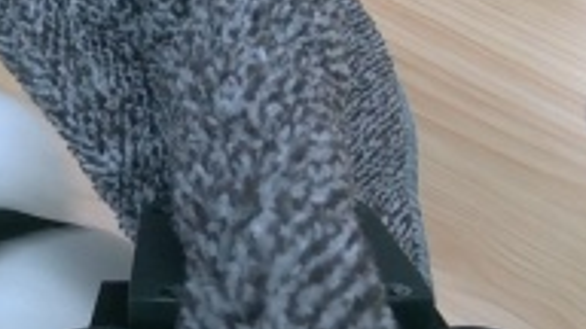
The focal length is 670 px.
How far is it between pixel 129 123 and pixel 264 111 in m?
0.029

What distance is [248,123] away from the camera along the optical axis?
0.087 m

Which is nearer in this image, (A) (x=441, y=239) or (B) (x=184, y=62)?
(B) (x=184, y=62)

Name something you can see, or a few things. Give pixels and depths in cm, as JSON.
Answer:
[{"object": "grey knit sock", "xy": [224, 102], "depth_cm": 8.9}]

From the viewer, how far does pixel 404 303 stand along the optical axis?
0.082 m

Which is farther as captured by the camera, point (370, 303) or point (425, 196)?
point (425, 196)

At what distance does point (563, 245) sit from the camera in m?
0.285

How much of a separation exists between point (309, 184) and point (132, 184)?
1.55 inches

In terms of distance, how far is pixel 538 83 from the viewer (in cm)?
32.4

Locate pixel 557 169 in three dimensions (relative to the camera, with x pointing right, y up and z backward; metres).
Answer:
(0.111, -0.003, -0.302)

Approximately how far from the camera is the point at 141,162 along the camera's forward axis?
4.23 inches

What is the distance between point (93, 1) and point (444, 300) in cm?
20.8

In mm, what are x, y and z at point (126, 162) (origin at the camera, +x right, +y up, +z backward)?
(-28, 0, -109)

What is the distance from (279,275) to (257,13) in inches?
1.55

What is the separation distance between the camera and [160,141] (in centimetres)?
10.4

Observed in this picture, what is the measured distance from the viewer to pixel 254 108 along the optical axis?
0.088 m

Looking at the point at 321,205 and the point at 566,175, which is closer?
the point at 321,205

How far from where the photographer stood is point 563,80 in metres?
0.325
